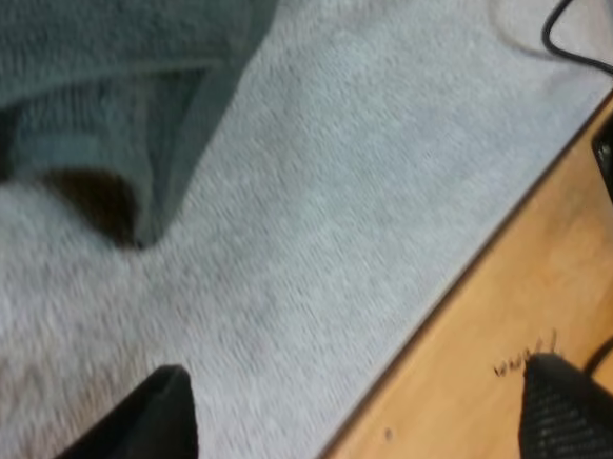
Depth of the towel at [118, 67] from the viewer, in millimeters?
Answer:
Looks like 189 mm.
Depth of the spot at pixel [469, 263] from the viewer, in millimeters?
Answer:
Looks like 320 mm.
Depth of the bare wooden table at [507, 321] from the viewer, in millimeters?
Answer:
Looks like 335 mm.
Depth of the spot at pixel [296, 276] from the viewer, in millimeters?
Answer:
Looks like 248 mm.
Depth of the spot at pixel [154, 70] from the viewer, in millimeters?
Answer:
Looks like 196 mm.
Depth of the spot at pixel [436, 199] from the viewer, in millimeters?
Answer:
Looks like 308 mm.
